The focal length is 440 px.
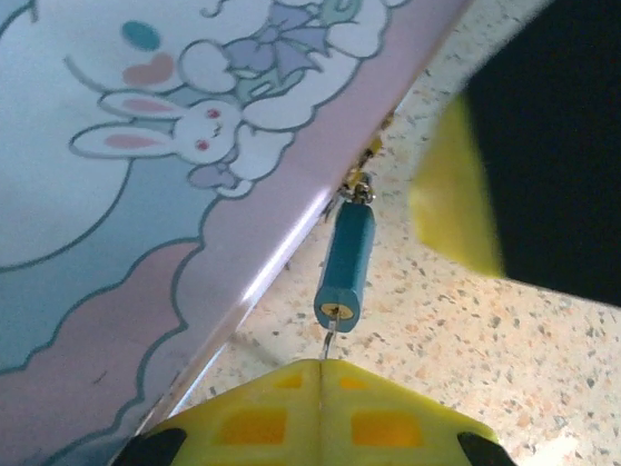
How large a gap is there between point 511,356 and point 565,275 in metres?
0.083

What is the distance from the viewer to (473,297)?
0.158 meters

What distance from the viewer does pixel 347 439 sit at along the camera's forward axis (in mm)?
63

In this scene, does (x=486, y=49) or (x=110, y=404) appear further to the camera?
(x=486, y=49)

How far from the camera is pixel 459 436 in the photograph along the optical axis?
0.063 metres

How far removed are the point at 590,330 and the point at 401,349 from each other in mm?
75

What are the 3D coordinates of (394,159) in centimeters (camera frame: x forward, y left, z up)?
(17.0, -3.3, 2.9)

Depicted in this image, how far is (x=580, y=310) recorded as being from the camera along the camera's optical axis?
6.43 inches

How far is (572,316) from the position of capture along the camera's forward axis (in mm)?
162

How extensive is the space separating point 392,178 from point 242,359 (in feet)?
0.281

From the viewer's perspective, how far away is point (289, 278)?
14.9 cm

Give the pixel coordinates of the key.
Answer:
[328, 339]

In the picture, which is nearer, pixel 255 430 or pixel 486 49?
pixel 255 430

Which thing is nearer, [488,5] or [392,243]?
[392,243]

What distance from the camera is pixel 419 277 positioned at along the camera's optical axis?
15.7 cm

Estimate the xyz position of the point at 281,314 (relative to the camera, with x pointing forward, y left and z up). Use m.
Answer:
(0.145, 0.010, -0.027)

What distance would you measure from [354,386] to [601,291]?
0.155ft

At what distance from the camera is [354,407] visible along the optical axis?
71 mm
